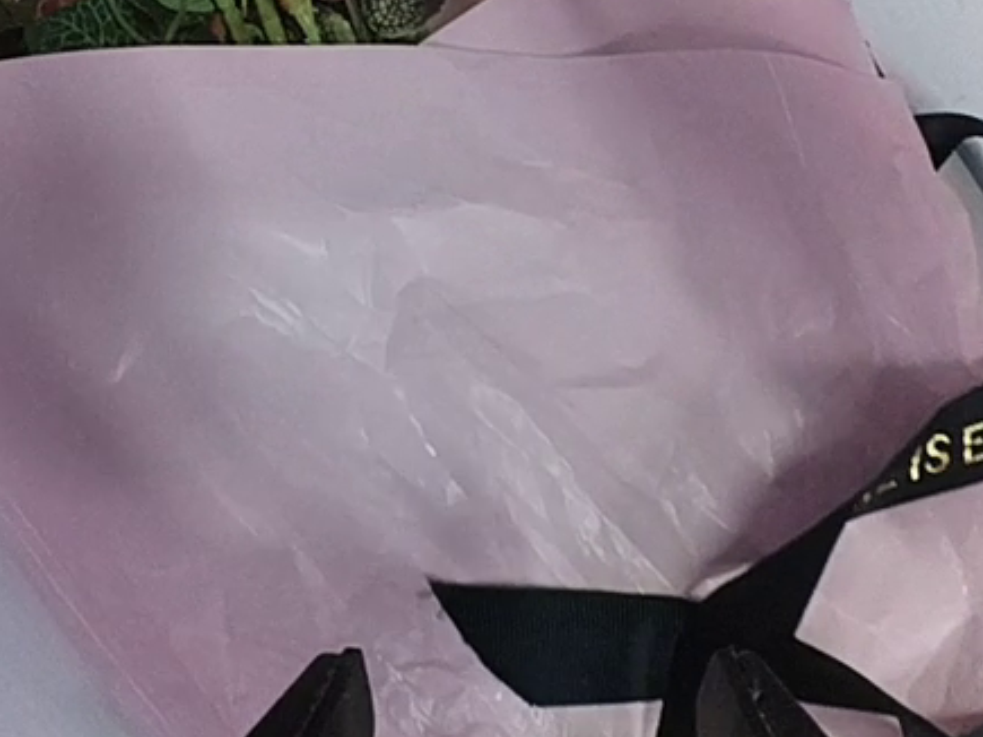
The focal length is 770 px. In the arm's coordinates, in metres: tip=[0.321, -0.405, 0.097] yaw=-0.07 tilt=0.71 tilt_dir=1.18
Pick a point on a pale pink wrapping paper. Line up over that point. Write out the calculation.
Pale pink wrapping paper: pixel (577, 292)
Spot straight below the gripper: (481, 615)
Gap right in the image: about 0.019 m
Gap up in the image: about 0.064 m
Image right, in the arm's axes = (cos(yaw), sin(yaw)) = (cos(-0.07), sin(-0.07)) = (0.998, -0.070)
Image up, in the arm's axes = (-sin(yaw), cos(yaw)) = (0.070, 0.998)
Move = gap right * image right + gap up * image up = 0.019 * (0.998, -0.070) + 0.064 * (0.070, 0.998) = (0.023, 0.063) m
New position = tip + move = (0.321, -0.405) + (0.023, 0.063) = (0.344, -0.342) m
Distance to move = sqrt(0.023^2 + 0.063^2) = 0.067 m
Already lined up (within 0.02 m)? 0.067 >= 0.02, so no
